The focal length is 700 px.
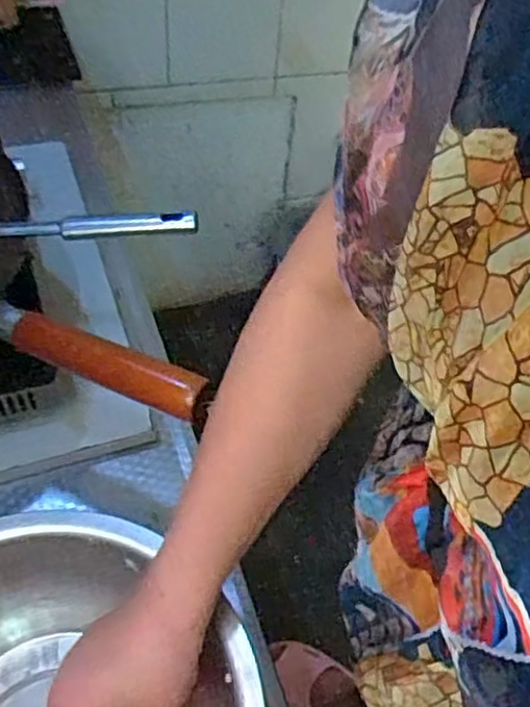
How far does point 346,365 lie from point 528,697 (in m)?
0.188

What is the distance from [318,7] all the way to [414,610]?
4.206 ft

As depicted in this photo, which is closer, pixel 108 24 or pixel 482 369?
pixel 482 369

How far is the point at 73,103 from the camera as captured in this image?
3.896 ft

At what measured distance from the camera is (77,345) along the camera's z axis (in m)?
0.513

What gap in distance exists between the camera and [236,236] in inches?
64.34

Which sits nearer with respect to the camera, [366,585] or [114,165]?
[366,585]

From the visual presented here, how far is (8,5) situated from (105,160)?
0.328m

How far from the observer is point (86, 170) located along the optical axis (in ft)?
4.378

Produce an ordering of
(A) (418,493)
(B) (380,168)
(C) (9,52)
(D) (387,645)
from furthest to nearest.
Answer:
(C) (9,52)
(D) (387,645)
(A) (418,493)
(B) (380,168)

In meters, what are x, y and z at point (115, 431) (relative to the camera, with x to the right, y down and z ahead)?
(-0.133, 0.071, 0.655)

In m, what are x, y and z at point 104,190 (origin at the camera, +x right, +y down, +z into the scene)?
(-0.302, -0.313, 1.391)

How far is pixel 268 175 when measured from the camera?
1.535 metres

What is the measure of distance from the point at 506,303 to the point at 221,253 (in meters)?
1.462

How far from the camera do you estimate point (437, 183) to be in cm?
22.9

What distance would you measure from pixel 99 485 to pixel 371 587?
31.2cm

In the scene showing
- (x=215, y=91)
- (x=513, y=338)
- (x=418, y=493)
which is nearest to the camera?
(x=513, y=338)

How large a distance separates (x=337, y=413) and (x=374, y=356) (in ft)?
0.128

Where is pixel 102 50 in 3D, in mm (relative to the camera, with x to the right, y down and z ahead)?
(-260, -495, 1187)

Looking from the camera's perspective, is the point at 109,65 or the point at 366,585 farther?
the point at 109,65

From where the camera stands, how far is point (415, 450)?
14.94 inches

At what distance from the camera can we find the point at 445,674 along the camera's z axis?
0.338 metres

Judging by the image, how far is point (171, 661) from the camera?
16.42 inches
